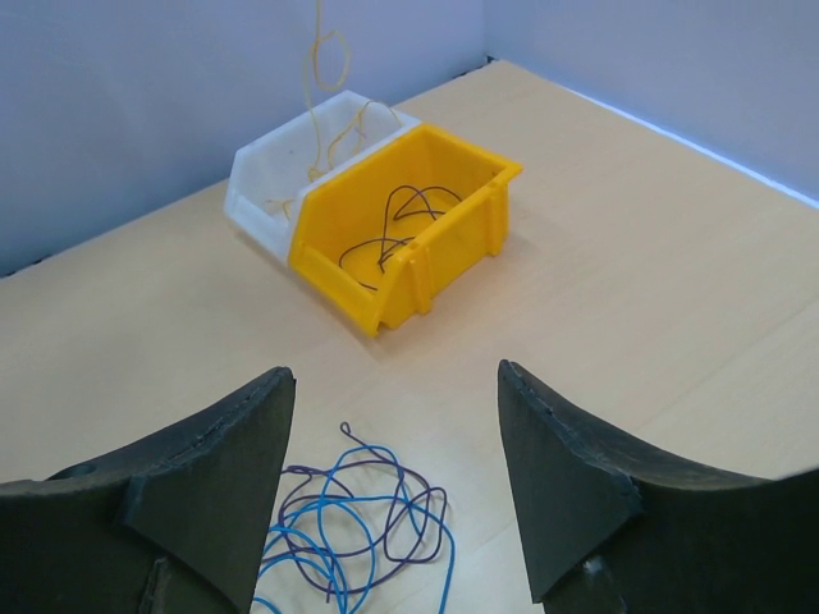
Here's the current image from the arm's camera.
1. Right or left: which way to slide the gripper toward the white plastic bin at (269,173)?
Left.
2. does the yellow plastic bin at (385,236) fall within 30 inches of gripper tips
Return a boolean.
True
3. How far does the hand need to go straight ahead to be even with the white plastic bin at (269,173)?
14.1 inches.
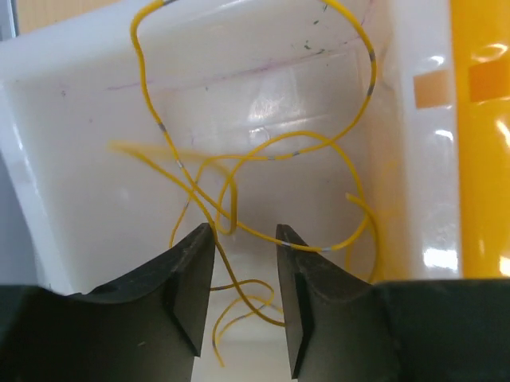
4. does the white plastic bin at (243,72) fall within 1 inch of gripper tips
Return a boolean.
False
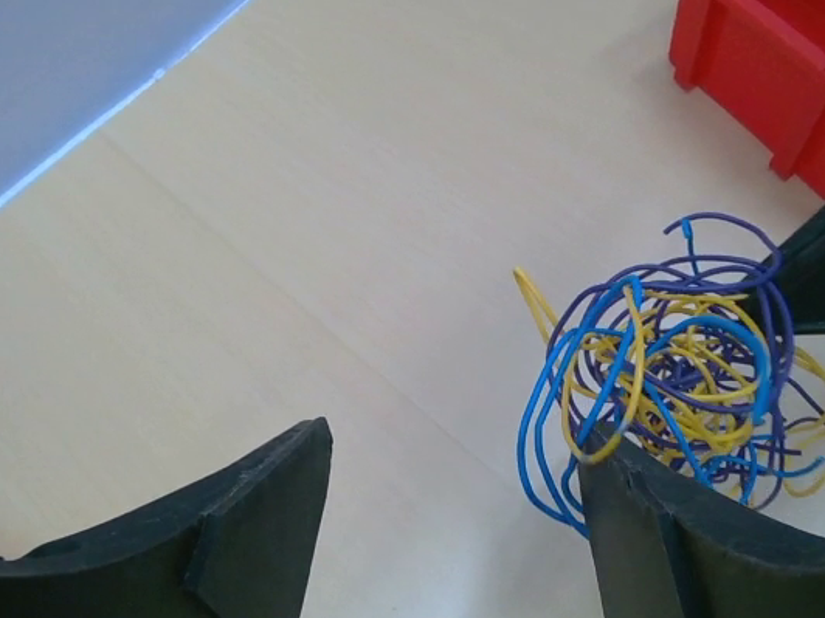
5. does the glossy red plastic bin at (821,68) fall within 21 inches of gripper tips
Return a boolean.
True
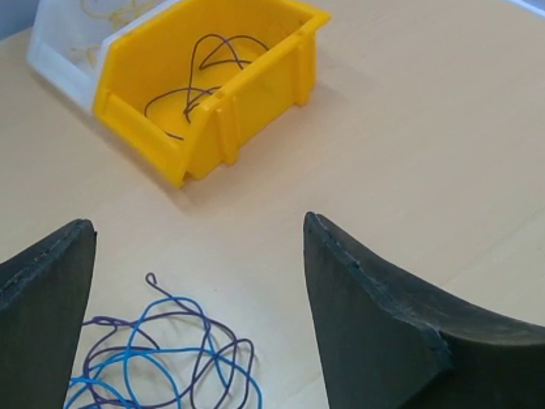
6. does the yellow bin at (194,80) fall within 5.9 inches of gripper tips
Return a boolean.
False
